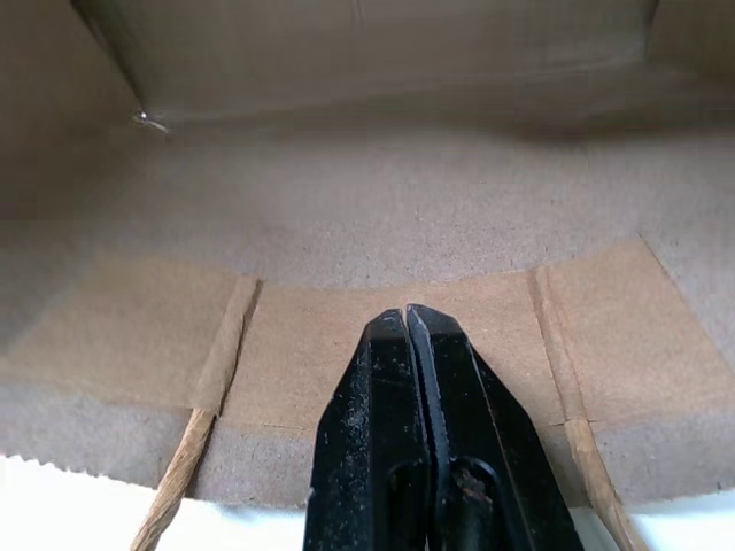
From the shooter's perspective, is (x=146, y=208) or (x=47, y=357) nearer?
(x=47, y=357)

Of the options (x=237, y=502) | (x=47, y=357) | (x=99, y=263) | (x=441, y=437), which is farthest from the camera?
(x=99, y=263)

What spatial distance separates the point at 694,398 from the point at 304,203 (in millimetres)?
128

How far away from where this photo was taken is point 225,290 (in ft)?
0.443

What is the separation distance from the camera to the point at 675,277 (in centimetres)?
11.5

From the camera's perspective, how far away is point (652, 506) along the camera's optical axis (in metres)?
0.079

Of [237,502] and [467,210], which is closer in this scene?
[237,502]

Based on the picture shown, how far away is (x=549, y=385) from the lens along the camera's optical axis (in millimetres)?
97

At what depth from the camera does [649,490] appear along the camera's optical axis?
0.080m

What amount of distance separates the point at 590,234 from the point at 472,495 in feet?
0.329

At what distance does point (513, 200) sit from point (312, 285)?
0.073 m

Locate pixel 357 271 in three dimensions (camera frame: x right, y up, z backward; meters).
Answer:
(-0.002, 0.002, -0.139)

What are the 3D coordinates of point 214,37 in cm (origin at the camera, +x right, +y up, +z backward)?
(-7.0, 11.4, -21.2)

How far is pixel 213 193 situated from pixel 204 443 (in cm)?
11.3

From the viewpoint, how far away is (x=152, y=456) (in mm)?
94

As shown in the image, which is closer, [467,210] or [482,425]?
[482,425]

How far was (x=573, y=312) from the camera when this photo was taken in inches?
4.40

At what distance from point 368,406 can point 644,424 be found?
58mm

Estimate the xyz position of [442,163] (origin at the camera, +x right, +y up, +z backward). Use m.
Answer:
(0.030, 0.044, -0.173)

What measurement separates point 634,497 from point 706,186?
105 millimetres

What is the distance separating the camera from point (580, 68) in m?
0.208

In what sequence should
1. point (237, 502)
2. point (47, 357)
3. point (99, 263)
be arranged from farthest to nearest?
point (99, 263), point (47, 357), point (237, 502)

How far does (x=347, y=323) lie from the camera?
0.123 meters
